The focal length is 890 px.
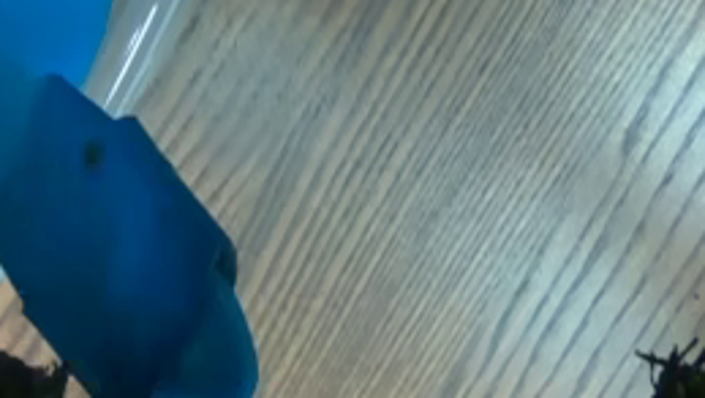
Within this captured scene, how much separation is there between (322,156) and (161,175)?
0.570 ft

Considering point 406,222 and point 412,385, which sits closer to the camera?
point 406,222

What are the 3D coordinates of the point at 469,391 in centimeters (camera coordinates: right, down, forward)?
(4.0, 6.5, 31.4)

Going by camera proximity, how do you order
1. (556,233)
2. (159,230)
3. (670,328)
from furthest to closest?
(670,328) → (556,233) → (159,230)

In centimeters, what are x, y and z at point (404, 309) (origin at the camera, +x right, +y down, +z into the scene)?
(1.7, 3.5, 29.6)

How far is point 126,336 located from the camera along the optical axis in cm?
9.2

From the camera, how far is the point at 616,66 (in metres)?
0.269

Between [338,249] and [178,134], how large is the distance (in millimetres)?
63

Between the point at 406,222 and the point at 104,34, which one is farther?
the point at 406,222

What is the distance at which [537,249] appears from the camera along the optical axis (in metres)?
0.293

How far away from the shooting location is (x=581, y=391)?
32.0 centimetres

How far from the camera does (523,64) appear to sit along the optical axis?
26.5 cm

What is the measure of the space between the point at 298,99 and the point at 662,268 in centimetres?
13.8

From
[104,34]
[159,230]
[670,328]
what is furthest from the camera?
[670,328]

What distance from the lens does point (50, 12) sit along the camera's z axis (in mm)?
161

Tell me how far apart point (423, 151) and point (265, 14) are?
0.213 feet

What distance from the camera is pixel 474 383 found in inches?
12.31

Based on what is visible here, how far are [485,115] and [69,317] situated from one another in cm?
19.2

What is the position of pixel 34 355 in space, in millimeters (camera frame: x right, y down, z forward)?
(-100, 48, 285)

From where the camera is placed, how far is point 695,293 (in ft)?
1.012

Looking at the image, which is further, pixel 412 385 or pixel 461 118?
pixel 412 385

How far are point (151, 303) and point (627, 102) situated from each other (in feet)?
0.708

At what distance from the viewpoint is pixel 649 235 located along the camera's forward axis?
29.6 cm
